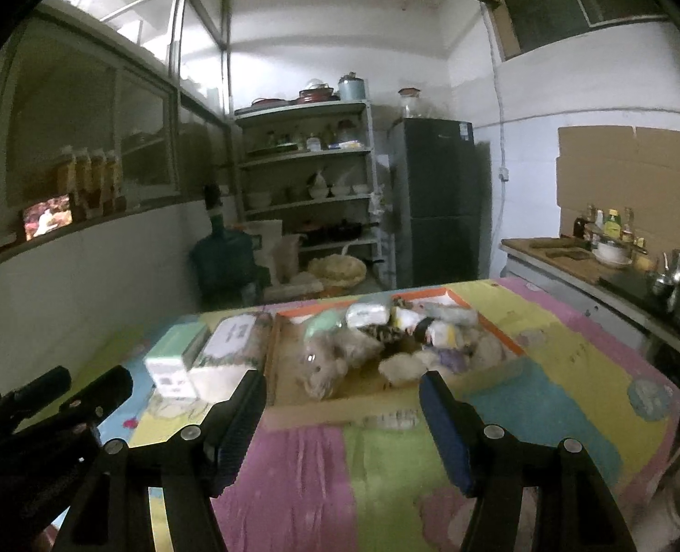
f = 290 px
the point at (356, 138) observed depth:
212.2 centimeters
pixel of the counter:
(550, 260)
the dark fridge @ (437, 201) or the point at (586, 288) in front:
The point at (586, 288)
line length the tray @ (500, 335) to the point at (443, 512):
24.0 centimeters
